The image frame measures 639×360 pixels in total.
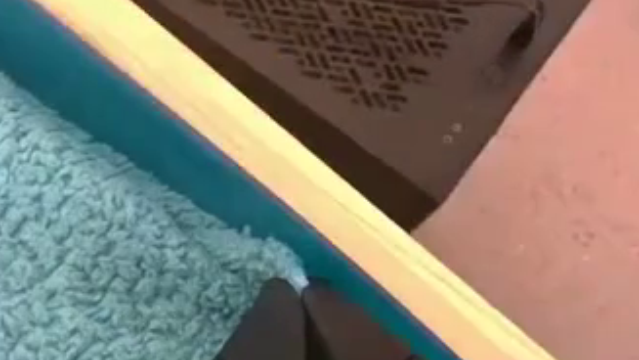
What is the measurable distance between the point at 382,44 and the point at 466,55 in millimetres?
66

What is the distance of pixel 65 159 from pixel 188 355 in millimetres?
48

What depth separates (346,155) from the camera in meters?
0.48

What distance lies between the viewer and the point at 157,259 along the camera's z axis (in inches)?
4.78

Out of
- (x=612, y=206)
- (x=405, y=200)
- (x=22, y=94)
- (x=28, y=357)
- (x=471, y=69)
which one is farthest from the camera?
(x=612, y=206)

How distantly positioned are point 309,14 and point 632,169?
844 millimetres

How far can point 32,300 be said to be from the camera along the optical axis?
0.12 m

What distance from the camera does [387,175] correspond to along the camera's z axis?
1.557ft

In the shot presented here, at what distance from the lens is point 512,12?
53.8 cm

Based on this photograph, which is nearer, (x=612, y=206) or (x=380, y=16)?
(x=380, y=16)

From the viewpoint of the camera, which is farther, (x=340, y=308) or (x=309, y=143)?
(x=309, y=143)

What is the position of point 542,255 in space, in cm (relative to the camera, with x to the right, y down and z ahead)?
(35.1, 12.1, 107.4)

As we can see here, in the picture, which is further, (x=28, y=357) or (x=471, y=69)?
(x=471, y=69)

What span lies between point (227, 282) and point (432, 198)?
0.36 meters

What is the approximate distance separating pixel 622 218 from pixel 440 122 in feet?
2.47

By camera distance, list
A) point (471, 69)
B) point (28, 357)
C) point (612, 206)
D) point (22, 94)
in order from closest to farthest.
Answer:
point (28, 357) < point (22, 94) < point (471, 69) < point (612, 206)

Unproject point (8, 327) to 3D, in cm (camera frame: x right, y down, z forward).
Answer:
(-6.0, 2.9, 11.5)

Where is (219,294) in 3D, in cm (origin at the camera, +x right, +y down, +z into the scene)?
(-1.9, 2.2, 11.9)

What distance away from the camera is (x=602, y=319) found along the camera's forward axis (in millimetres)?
1046

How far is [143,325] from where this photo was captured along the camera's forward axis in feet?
0.38

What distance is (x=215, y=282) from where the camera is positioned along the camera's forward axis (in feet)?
0.39

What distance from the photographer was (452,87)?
0.51 meters

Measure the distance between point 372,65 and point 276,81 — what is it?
77 millimetres
